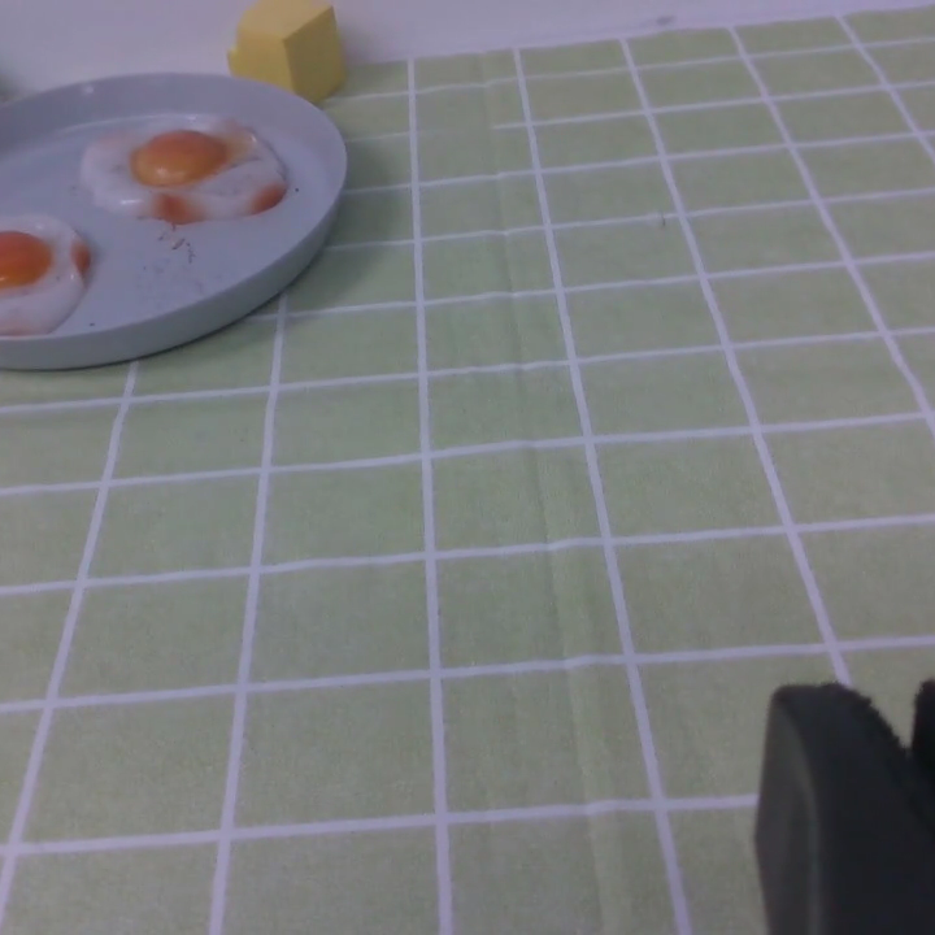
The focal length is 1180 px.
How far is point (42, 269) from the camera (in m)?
0.429
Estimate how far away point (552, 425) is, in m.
0.353
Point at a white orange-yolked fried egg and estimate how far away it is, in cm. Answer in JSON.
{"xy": [179, 170], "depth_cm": 47.0}
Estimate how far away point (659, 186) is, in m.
0.446
